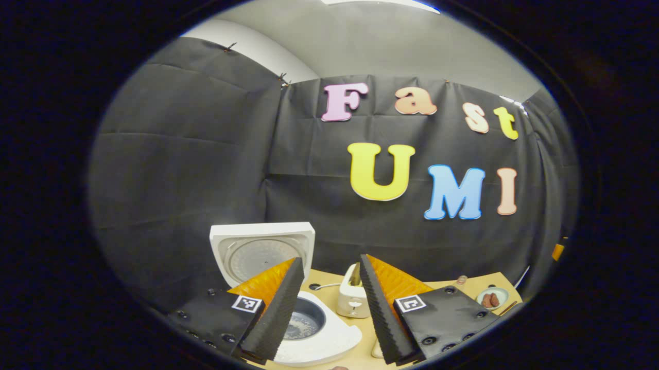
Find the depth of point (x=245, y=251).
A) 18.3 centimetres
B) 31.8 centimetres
B) 31.8 centimetres
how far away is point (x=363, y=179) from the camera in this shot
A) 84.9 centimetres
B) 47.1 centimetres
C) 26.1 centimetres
A) 84.9 centimetres
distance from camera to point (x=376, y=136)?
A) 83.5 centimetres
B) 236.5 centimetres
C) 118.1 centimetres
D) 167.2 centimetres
A) 83.5 centimetres
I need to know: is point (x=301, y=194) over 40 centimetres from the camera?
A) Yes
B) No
A) Yes
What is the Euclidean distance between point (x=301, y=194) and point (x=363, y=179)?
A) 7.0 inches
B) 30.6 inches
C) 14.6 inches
C) 14.6 inches
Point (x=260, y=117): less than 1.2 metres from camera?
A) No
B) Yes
B) Yes
